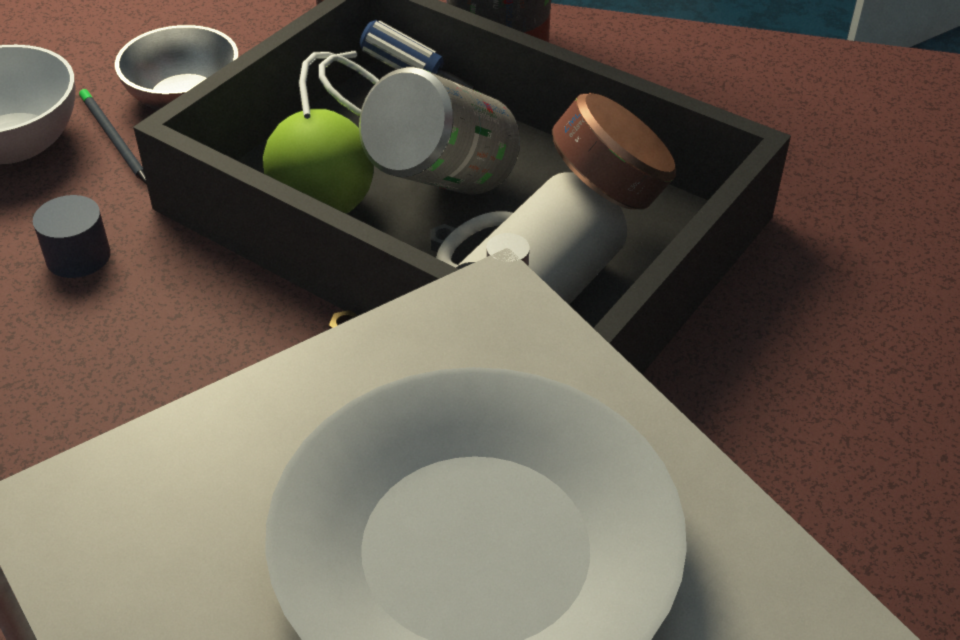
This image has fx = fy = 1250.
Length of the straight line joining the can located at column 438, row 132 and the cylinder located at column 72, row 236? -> About 0.260 m.
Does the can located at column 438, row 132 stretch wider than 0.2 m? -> No.
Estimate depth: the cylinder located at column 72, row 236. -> About 0.852 m.
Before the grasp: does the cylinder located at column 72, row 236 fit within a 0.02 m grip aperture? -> No.
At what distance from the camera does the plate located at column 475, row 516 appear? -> About 0.464 m.
